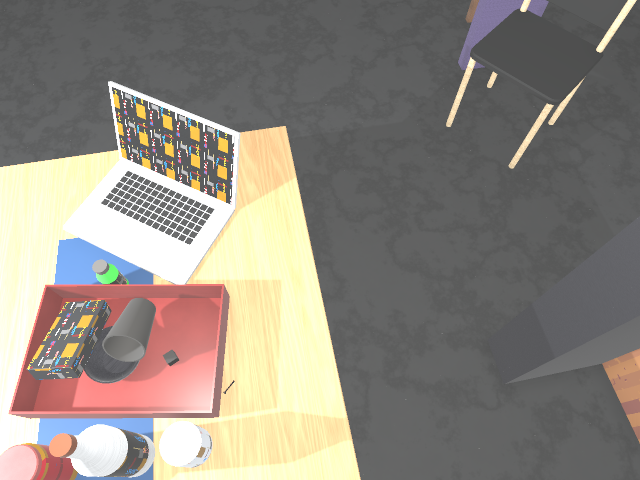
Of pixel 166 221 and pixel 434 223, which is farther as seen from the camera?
pixel 434 223

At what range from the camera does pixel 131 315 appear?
91.9cm

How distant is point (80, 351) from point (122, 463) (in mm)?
243

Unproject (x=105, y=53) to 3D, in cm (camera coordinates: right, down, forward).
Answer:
(-120.9, -105.1, 260.6)

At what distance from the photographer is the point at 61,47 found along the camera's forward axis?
2.624 metres

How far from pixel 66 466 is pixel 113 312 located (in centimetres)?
31.5

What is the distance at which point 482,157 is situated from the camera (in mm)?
2299

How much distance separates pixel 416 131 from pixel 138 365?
1840 mm

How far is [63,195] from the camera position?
46.36 inches

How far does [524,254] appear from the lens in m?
2.053

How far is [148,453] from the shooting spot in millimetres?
867

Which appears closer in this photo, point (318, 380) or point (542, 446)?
point (318, 380)

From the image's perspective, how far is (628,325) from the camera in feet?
3.715

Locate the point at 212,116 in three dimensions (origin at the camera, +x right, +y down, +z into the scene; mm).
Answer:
(-558, -642, 2401)

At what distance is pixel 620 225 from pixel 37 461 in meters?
2.338

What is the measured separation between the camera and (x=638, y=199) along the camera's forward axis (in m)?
2.194

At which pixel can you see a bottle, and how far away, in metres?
(105, 451), 0.713 metres

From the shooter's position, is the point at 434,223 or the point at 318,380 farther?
the point at 434,223
